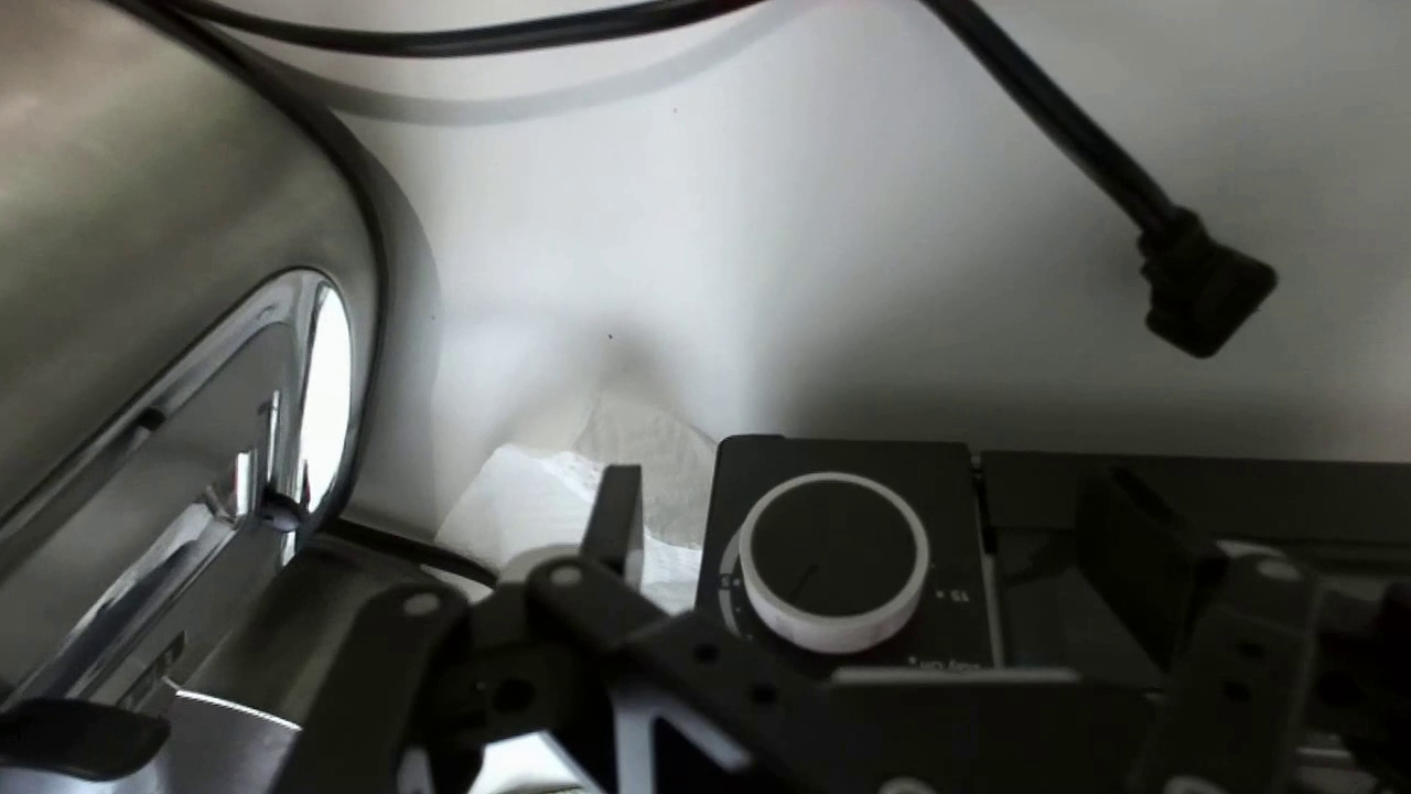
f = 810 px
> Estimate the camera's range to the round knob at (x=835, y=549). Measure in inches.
7.3 in
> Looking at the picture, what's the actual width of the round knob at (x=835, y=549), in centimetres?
4.2 cm
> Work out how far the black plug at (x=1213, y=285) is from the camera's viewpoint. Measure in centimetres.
17.9 cm
